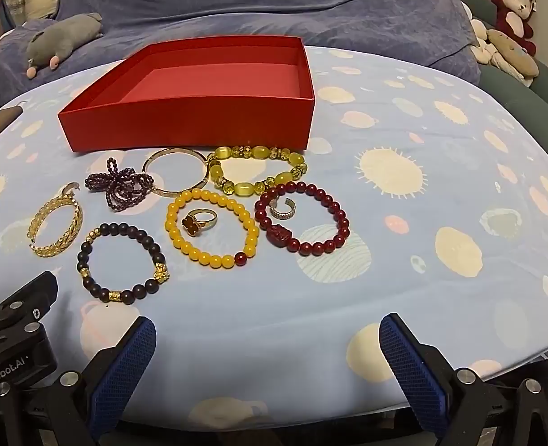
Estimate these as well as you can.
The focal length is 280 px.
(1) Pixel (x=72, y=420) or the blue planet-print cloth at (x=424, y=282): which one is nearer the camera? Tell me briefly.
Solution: Pixel (x=72, y=420) is closest.
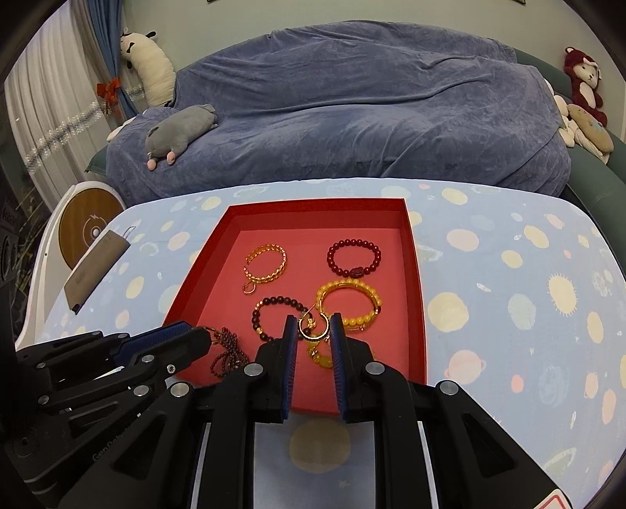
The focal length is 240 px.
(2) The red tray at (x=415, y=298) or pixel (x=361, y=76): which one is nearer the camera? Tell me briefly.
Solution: The red tray at (x=415, y=298) is closest.
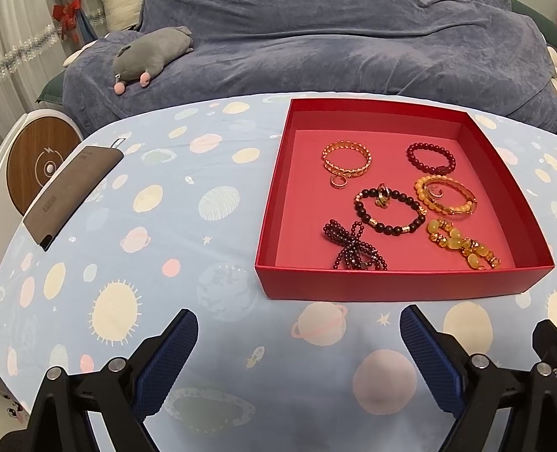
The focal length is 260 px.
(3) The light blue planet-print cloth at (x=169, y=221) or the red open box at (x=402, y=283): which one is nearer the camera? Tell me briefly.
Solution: The red open box is closest.
